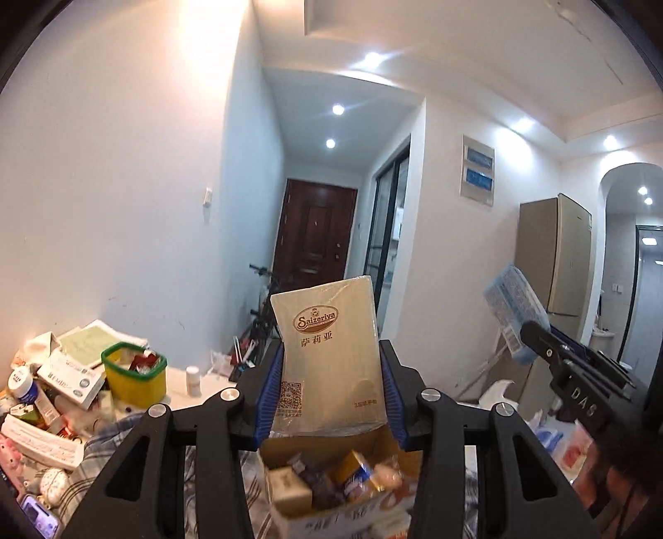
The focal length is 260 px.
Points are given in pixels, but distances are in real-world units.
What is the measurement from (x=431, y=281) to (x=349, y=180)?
2999mm

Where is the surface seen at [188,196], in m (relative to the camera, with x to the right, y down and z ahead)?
(-0.664, -0.388, 1.011)

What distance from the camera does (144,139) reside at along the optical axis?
0.574 metres

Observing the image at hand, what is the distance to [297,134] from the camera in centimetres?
275.0

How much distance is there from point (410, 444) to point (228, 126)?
162.3cm

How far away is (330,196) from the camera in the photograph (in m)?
4.124

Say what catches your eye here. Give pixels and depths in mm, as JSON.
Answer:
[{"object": "small white bottle", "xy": [192, 379], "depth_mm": 454}, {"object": "beige Saizeriya packet", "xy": [329, 356], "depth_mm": 119}, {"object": "blue pack", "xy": [514, 306], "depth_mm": 174}, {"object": "open cardboard box", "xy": [331, 489], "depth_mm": 237}]

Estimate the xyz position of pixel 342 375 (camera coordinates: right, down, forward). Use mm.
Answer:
(6, 45, 114)

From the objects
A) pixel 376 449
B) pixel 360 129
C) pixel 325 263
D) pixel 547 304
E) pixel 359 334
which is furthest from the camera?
pixel 325 263

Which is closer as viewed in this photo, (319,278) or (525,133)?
(525,133)

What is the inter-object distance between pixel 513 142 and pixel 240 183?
232.4cm

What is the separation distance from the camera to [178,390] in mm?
452

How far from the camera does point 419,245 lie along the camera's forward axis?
1.592m

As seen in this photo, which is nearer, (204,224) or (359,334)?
(359,334)

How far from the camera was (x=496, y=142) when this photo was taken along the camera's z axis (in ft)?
5.059

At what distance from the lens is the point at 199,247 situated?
126.7 cm

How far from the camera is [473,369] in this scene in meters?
1.734

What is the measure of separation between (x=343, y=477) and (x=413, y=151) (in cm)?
200.9
